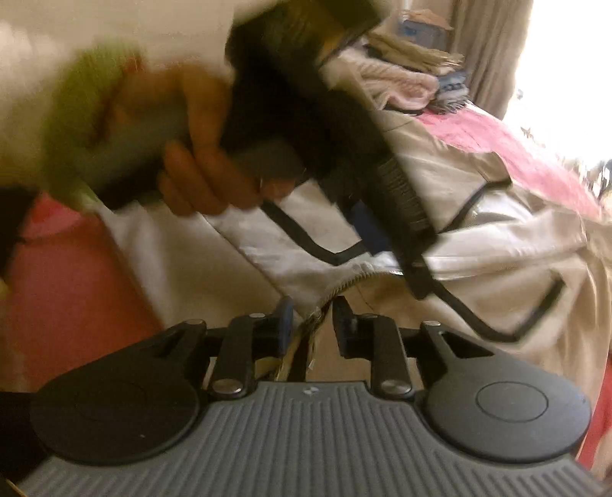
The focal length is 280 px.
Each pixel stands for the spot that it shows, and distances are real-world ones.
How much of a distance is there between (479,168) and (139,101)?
18.61 inches

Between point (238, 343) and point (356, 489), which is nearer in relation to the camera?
point (356, 489)

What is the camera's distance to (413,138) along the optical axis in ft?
1.286

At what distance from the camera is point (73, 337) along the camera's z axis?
169 mm

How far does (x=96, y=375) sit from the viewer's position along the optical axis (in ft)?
0.167

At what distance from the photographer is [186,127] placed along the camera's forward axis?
0.125 metres

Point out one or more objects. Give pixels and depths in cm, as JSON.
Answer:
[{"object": "curtain", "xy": [493, 46], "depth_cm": 115.5}]

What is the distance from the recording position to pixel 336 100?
100 mm

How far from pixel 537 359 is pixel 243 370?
0.234 metres

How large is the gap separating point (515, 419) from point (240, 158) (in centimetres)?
14.2

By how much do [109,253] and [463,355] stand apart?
29.3cm

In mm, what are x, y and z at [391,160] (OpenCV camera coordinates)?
(31, -34, 103)

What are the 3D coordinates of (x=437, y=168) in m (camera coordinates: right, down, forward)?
(0.182, -0.115, 0.372)

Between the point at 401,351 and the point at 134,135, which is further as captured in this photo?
the point at 134,135

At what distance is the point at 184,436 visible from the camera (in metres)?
0.041

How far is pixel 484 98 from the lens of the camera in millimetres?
1394

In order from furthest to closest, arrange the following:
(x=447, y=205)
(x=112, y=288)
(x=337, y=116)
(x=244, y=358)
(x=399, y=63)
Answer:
(x=399, y=63) → (x=447, y=205) → (x=112, y=288) → (x=337, y=116) → (x=244, y=358)

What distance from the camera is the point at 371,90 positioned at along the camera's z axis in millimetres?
453
